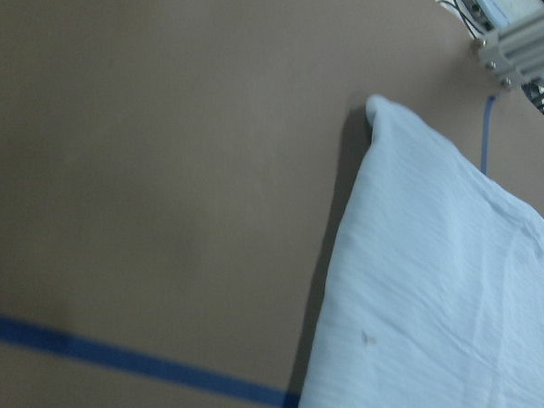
Compute the norm of the vector from the surface at <481, 287> to the surface at <525, 29>.
0.256 m
how far apart the surface at <166, 241> and the surface at <111, 284>
0.034 m
Can you estimate how far the surface at <69, 209> is from the surface at <327, 139>?
0.176 m
How much farther from the viewer is the surface at <481, 287> than the surface at <69, 209>?
0.179 m
